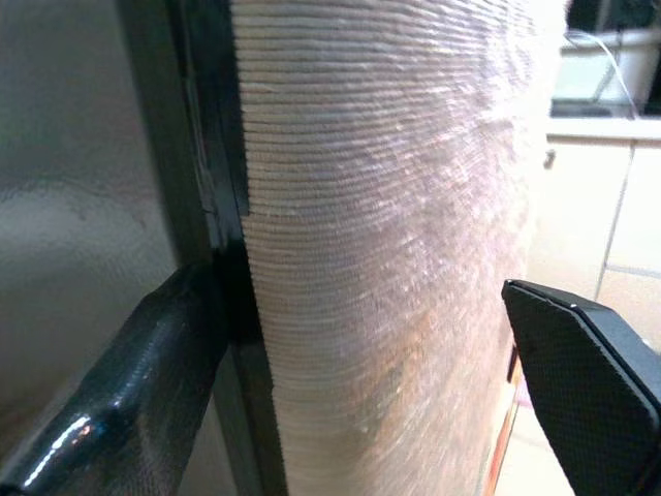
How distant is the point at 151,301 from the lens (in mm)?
78

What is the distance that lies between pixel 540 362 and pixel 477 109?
67 mm

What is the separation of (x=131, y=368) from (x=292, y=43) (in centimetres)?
5.3

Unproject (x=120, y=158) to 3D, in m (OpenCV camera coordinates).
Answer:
(-0.047, -0.020, 0.091)

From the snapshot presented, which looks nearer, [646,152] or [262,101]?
[262,101]

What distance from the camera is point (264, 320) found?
0.267 ft

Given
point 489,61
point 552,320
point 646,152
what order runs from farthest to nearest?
point 646,152
point 489,61
point 552,320

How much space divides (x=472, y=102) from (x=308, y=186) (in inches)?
2.43

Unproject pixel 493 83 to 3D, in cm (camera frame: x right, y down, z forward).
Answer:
(4.5, -4.8, 11.9)

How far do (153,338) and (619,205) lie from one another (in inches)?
50.43

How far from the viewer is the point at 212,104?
6.6cm

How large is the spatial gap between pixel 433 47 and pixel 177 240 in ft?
0.220

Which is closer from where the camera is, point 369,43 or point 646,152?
point 369,43

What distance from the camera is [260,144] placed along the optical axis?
0.217ft

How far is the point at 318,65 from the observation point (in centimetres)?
6.2

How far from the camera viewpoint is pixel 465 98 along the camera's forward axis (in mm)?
102

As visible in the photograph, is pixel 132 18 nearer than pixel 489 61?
Yes

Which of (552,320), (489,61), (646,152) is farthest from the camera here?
(646,152)

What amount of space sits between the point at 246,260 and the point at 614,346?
0.063 metres

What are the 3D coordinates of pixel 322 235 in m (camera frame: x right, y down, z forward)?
(-0.002, -0.002, 0.073)

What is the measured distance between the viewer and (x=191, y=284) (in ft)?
0.276

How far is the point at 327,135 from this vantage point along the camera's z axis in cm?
6.7

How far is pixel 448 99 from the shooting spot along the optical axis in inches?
3.65
